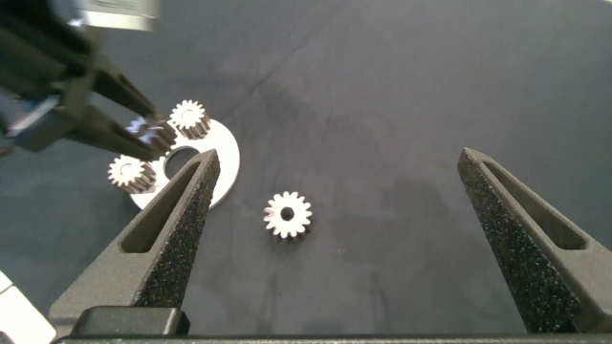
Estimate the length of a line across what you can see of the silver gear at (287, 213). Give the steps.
Actual size ≈ 4.9 cm
Edges: (287, 192), (287, 238)
Size in the image = 238 − 192 = 46 px
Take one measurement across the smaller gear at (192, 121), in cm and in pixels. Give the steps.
Actual size ≈ 4.8 cm
Edges: (176, 105), (205, 134)
Size in the image = √((205 − 176)² + (134 − 105)²) = 41 px
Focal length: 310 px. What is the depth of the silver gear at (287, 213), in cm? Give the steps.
Distance from the camera = focal length × actual size / size in the image = 310 × 4.9 / 46 = 33.0 cm
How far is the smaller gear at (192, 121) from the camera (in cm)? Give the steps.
Distance from the camera = focal length × actual size / size in the image = 310 × 4.8 / 41 = 36.3 cm
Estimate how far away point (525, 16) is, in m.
0.473
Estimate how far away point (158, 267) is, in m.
0.075
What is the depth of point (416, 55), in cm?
44.8
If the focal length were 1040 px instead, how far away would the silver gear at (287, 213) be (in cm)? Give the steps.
Distance from the camera = focal length × actual size / size in the image = 1040 × 4.9 / 46 = 110.8 cm
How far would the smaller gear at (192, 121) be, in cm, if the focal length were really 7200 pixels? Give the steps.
Distance from the camera = focal length × actual size / size in the image = 7200 × 4.8 / 41 = 842.9 cm
